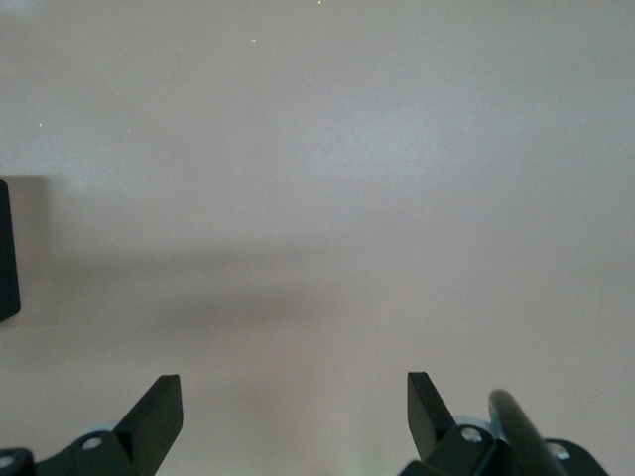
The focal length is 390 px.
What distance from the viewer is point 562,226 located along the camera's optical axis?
24.15 inches

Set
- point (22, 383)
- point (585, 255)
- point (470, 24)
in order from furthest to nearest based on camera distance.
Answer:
point (22, 383) → point (585, 255) → point (470, 24)

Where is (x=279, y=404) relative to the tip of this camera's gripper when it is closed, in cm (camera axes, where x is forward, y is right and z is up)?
(49.4, -5.9, -22.4)

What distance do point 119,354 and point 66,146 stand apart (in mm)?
354

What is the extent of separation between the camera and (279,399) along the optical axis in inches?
25.87

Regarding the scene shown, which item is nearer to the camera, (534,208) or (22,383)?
(534,208)

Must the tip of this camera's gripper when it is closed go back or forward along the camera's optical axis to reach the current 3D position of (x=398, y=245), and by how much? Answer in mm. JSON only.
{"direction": "forward", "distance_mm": 458}

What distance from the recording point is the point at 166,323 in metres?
0.643

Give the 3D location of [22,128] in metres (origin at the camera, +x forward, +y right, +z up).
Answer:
(0.605, -0.474, 0.177)

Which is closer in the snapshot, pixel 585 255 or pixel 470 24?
pixel 470 24

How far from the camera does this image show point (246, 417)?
662 mm

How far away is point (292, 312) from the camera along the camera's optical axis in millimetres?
637

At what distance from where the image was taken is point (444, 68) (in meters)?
0.586

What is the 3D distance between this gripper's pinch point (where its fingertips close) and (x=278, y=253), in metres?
0.466

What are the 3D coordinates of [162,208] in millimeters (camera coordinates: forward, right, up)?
(619, -255, 50)

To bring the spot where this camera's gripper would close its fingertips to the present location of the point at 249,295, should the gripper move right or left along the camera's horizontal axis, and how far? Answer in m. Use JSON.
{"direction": "left", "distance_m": 0.106}

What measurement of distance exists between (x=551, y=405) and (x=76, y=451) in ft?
2.470

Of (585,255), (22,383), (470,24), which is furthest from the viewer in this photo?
(22,383)

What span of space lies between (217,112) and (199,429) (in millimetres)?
538

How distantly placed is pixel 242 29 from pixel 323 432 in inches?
26.55

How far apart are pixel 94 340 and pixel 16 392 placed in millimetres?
171

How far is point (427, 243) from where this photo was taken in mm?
620

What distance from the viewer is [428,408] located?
0.122m

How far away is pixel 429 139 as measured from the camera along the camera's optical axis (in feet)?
1.967

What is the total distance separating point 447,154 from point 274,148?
0.273m

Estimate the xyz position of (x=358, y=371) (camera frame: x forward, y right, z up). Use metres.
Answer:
(0.649, 0.065, -0.223)

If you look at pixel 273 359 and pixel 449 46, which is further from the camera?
pixel 273 359
